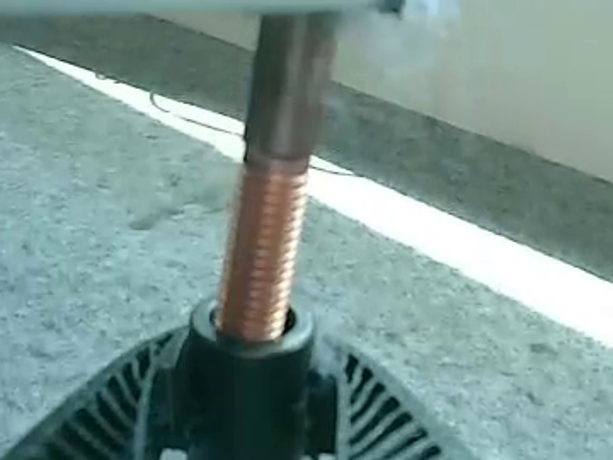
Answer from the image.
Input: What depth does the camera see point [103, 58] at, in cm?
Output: approximately 53.7 cm
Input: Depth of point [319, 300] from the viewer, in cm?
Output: approximately 33.6 cm
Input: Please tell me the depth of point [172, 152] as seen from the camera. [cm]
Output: approximately 43.4 cm
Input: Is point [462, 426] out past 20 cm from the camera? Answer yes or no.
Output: yes
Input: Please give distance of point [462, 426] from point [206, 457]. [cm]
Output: approximately 18.6 cm
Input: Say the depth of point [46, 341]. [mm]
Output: approximately 297 mm
